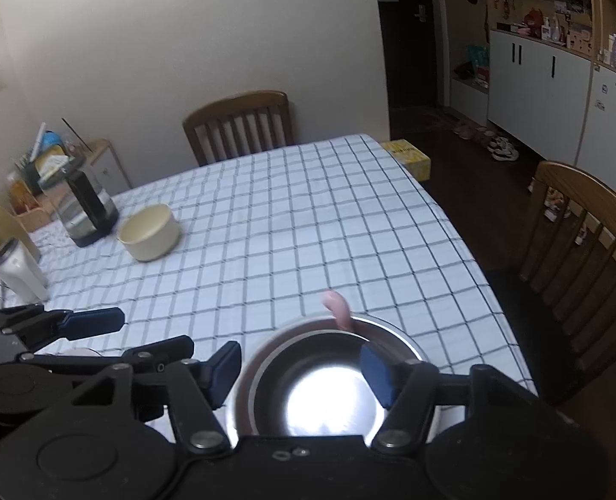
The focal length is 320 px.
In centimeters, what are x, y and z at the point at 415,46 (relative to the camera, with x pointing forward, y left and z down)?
(244.5, -101.1, -194.8)

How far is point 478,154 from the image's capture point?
2.117 meters

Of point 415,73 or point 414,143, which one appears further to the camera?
point 415,73

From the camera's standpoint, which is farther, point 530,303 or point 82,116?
point 82,116

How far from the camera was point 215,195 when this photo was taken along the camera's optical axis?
2.113ft

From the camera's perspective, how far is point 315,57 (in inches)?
45.48

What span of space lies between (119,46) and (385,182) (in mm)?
1235

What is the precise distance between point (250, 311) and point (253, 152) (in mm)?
1120

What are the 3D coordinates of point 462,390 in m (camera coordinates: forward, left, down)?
(0.079, -0.046, 0.040)

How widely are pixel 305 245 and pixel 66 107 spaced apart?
4.583 ft

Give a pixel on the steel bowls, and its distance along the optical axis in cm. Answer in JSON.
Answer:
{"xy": [330, 393], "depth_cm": 27.2}

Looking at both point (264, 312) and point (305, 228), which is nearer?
point (264, 312)

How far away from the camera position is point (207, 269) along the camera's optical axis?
1.570 feet

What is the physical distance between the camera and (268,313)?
15.64 inches

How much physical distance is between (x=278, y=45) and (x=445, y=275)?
1.161 metres

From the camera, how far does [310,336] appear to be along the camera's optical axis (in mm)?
273

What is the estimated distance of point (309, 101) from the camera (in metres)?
1.284

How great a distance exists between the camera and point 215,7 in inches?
37.19
